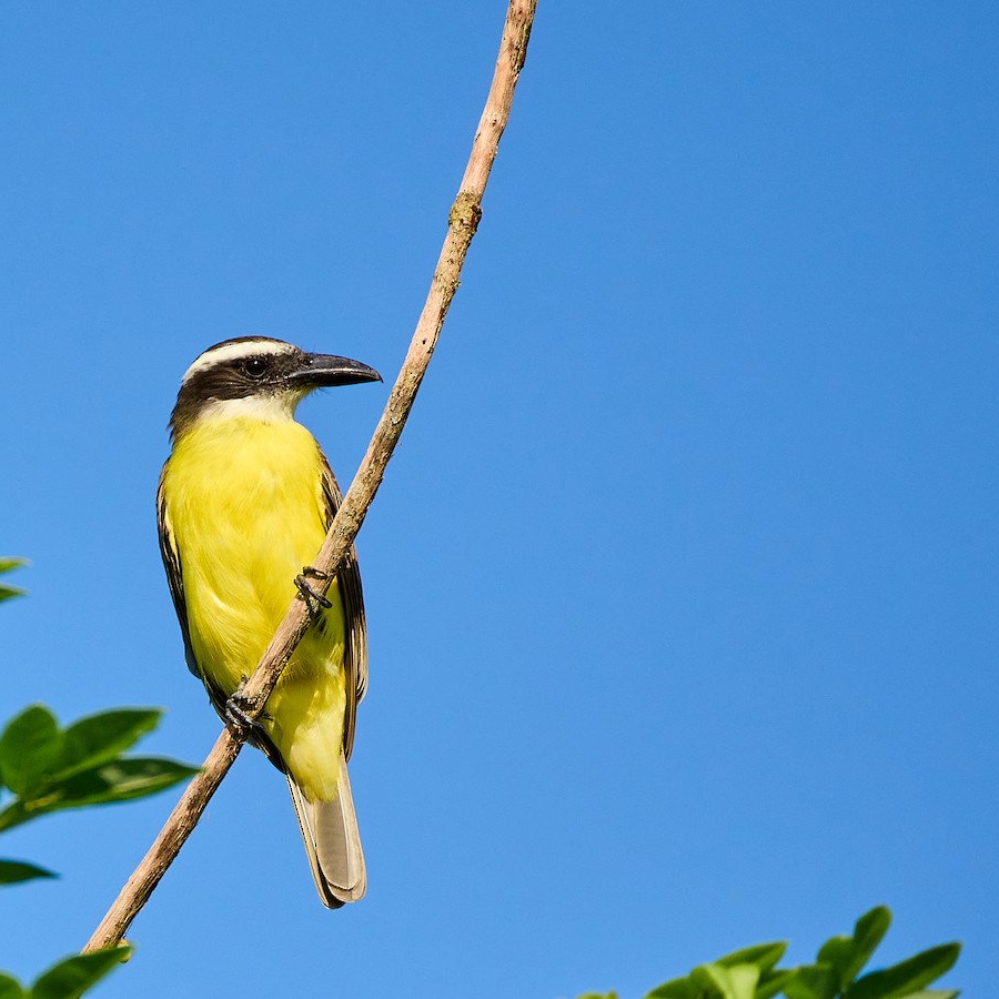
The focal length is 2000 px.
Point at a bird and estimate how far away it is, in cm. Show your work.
Location: (261, 567)
Endpoints: (225, 340), (329, 907)
Apparent size = sqrt((329 - 225)^2 + (907 - 340)^2) = 576 px
True size: about 18.5 cm
Depth = focal length * true size / apparent size = 2000 * 18.5 / 576 = 64.2 cm
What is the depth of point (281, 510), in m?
0.619
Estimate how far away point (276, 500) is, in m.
0.621
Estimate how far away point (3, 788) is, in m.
0.312
